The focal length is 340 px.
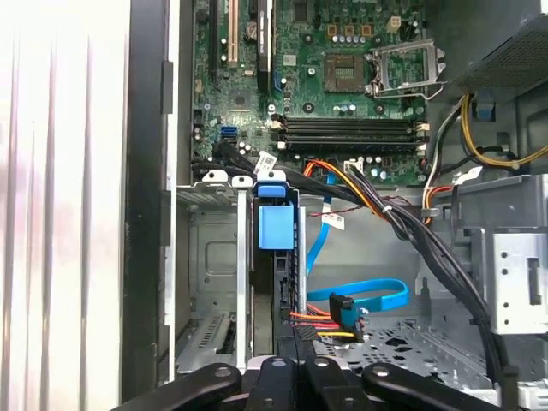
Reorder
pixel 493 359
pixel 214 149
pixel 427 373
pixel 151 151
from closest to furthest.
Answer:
pixel 151 151 → pixel 493 359 → pixel 427 373 → pixel 214 149

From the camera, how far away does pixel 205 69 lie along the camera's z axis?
13.83 inches

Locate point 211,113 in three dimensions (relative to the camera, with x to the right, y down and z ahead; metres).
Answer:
(-0.062, -0.100, 0.349)

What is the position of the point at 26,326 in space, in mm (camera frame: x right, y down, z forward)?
(-254, 120, 347)

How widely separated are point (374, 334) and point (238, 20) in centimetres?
34.8

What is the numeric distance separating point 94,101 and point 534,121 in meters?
0.467

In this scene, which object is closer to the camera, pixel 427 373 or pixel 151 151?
pixel 151 151

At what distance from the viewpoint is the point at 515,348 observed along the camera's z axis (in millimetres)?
228

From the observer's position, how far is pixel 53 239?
0.354 meters

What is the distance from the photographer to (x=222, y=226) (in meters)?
0.358

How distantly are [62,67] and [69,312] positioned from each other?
26.5 cm

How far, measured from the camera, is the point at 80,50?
1.208 ft

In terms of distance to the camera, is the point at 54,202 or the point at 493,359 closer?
the point at 493,359

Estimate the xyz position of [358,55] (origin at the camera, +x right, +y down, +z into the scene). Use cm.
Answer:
(9.1, -16.5, 35.8)

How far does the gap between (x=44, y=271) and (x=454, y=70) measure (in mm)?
457

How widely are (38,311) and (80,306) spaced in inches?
1.74

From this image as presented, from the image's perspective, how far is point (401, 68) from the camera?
0.359 m

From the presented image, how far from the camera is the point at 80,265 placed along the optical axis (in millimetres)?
354

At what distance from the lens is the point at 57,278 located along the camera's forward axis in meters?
0.352

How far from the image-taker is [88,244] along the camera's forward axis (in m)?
0.355

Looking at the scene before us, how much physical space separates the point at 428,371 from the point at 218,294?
0.666 ft

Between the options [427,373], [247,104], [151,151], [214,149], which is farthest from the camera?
[247,104]

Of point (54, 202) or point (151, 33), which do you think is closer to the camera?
point (151, 33)
